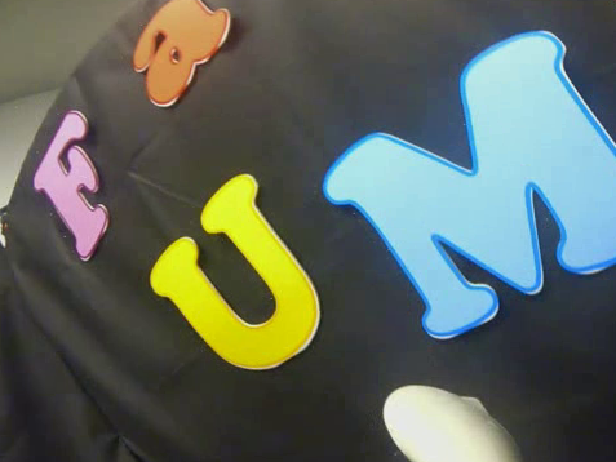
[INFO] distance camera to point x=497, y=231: 0.438 metres
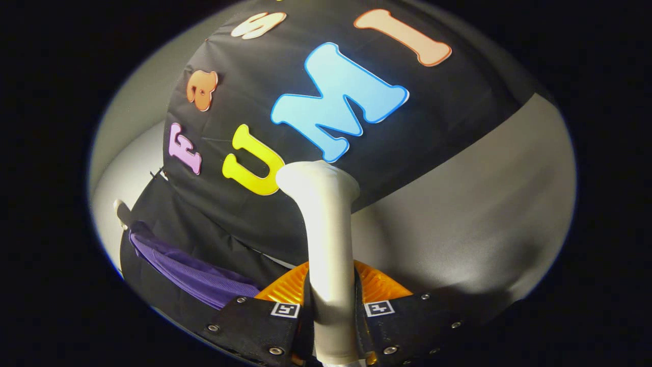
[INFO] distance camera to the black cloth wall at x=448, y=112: 0.343 metres
